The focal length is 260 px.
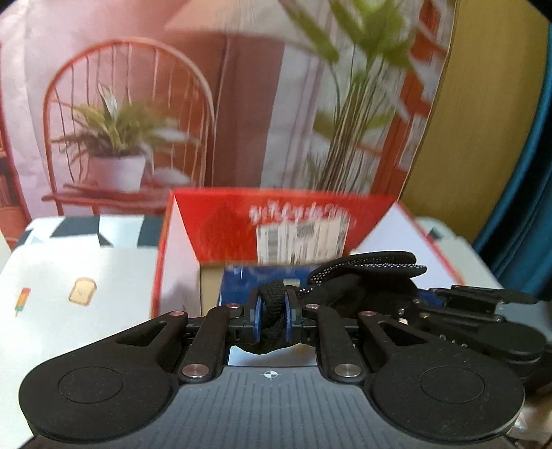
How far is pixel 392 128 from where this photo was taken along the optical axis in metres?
0.521

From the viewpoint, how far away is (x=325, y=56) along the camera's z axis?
404 mm

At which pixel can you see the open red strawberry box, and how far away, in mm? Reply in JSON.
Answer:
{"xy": [214, 235], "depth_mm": 314}

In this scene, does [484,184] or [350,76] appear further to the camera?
[484,184]

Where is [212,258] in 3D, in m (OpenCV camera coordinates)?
(-0.080, 0.033, 0.337)

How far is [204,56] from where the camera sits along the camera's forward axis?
37.2 cm

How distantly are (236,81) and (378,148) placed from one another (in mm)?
350

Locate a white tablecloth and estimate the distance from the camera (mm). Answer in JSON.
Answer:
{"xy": [69, 263], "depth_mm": 308}

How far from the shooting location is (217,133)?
0.480 metres

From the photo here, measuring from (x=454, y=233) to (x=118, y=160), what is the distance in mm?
886

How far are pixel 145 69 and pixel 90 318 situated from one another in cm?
41.8

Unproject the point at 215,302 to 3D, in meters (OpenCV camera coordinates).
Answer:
(-0.070, 0.085, 0.307)

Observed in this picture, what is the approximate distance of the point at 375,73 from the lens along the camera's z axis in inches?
16.94

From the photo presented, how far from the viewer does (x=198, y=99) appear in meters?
0.424

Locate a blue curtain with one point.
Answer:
[524,193]

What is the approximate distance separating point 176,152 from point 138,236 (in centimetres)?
19.8

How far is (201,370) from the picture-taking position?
2.30 inches

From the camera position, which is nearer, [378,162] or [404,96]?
[404,96]

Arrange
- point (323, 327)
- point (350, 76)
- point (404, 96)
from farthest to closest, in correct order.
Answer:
point (404, 96) > point (350, 76) > point (323, 327)

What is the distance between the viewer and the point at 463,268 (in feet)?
1.442
